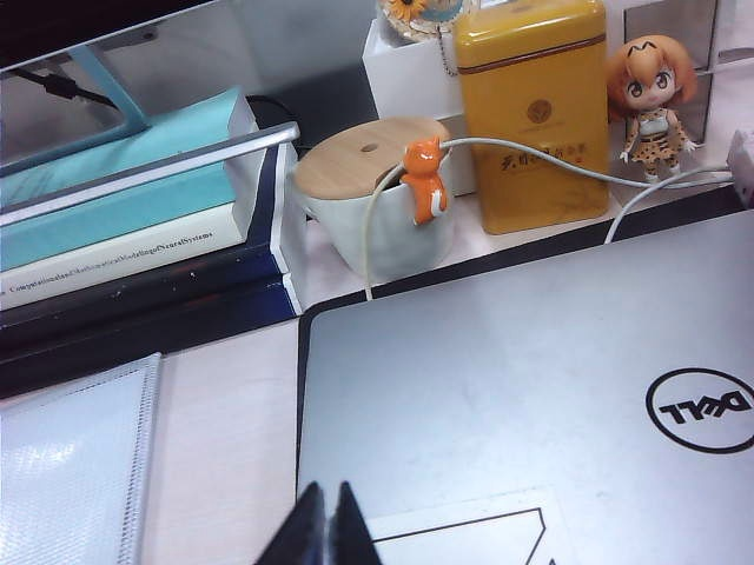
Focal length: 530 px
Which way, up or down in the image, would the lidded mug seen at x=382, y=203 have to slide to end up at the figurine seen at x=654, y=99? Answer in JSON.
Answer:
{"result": "up"}
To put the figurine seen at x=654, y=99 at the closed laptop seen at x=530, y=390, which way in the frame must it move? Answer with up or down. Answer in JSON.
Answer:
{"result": "down"}
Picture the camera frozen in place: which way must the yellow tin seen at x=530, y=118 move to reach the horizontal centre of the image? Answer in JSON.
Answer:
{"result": "left"}
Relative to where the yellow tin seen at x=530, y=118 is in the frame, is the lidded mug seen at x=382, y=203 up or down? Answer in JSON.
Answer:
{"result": "down"}
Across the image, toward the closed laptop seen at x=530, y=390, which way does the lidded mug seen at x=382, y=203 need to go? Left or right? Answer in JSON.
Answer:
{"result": "right"}
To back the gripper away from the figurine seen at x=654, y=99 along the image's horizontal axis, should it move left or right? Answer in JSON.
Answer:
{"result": "left"}
